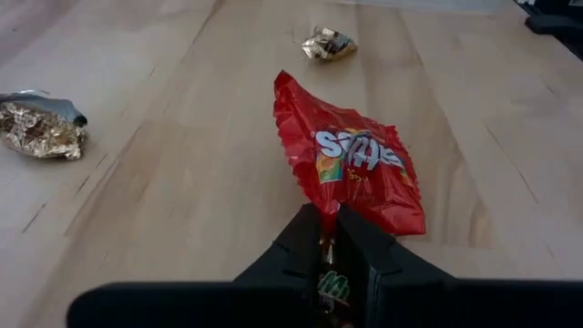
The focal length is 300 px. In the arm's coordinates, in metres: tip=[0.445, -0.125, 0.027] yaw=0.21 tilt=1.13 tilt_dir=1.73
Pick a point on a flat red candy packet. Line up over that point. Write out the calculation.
Flat red candy packet: at (358, 166)
Spot straight below the gripper: (320, 217)
Error right in the picture ≈ 0.010 m
Error up in the picture ≈ 0.010 m
Picture right, in the arm's axes = (cos(yaw), sin(yaw)) = (cos(0.21), sin(0.21)) = (0.978, 0.208)
Picture up, in the arm's axes = (-sin(yaw), cos(yaw)) = (-0.208, 0.978)
Move = error right · picture right + error up · picture up = 0.010 · (0.978, 0.208) + 0.010 · (-0.208, 0.978) = (0.008, 0.012) m
Target = tip + move = (0.445, -0.125) + (0.008, 0.012) = (0.453, -0.113) m
Distance to move = √(0.008² + 0.012²) = 0.014 m
Already lined up (within 0.02 m)? 0.014 < 0.02, so yes
